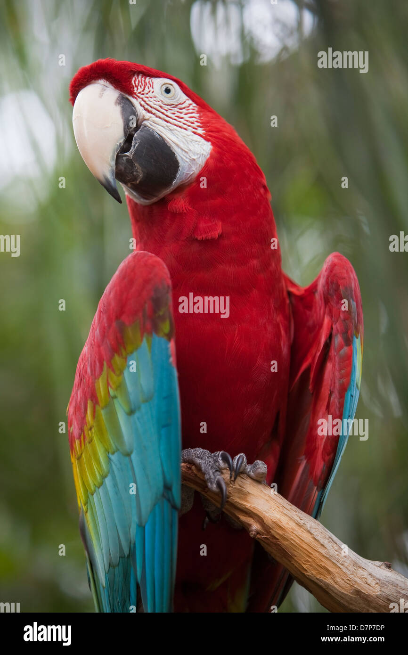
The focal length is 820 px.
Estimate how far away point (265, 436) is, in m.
0.70
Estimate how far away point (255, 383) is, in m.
0.67
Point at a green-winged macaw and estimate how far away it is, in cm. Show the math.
Position in the image: (217, 349)
Edges: (182, 82), (209, 609)
Size in the image = sqrt((209 - 182)^2 + (609 - 82)^2) = 528 px
Actual size ≈ 43.0 cm
Depth = focal length * actual size / size in the image = 820 * 43.0 / 528 = 66.8 cm
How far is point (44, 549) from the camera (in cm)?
89.1
